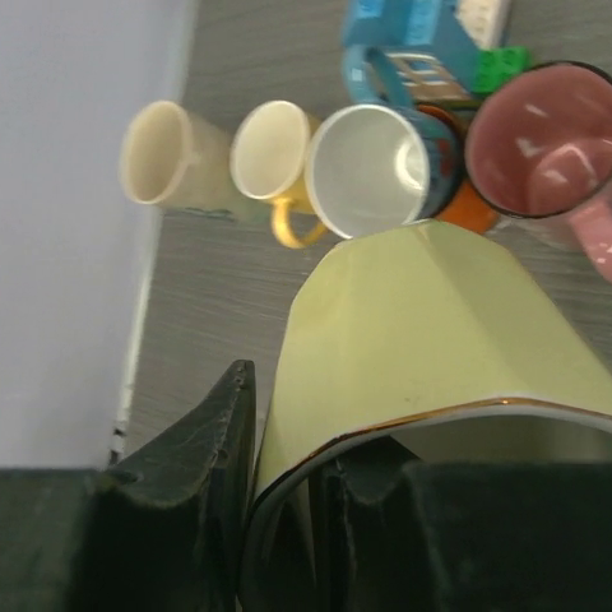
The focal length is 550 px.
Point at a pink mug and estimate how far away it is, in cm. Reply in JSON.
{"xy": [557, 156], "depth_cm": 39.4}
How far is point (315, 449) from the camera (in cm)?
8.5
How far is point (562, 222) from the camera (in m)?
0.295
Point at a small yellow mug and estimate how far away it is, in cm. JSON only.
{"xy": [276, 130], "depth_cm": 44.5}
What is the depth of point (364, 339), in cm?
10.1
